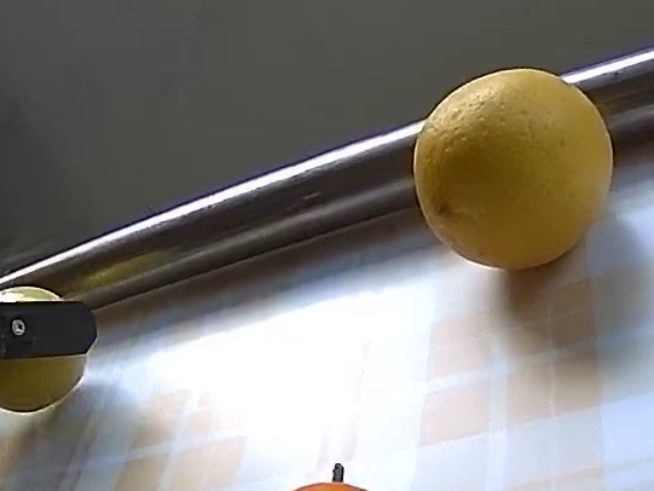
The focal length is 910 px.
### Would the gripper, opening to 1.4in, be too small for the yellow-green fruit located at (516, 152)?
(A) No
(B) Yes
(B) Yes

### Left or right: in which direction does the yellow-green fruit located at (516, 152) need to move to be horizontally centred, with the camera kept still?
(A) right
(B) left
(B) left

